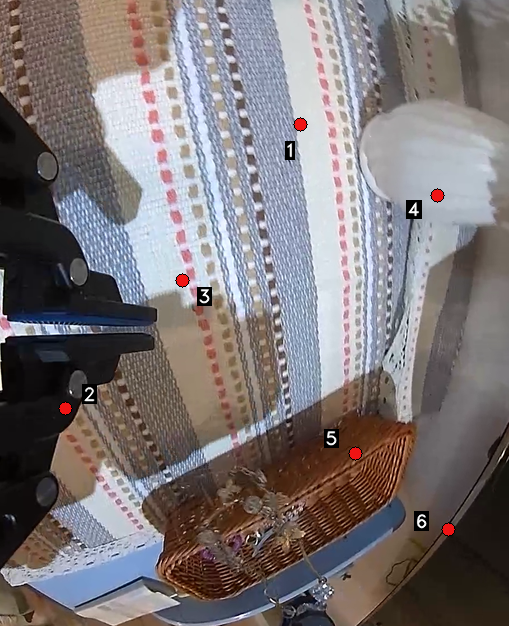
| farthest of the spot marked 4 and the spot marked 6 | spot marked 6 |
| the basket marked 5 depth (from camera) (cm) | 28.5 |
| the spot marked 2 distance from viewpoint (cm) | 6.9 |
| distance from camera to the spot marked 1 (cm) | 21.3 |
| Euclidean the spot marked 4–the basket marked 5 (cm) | 22.5 |
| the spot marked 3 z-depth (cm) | 21.9 |
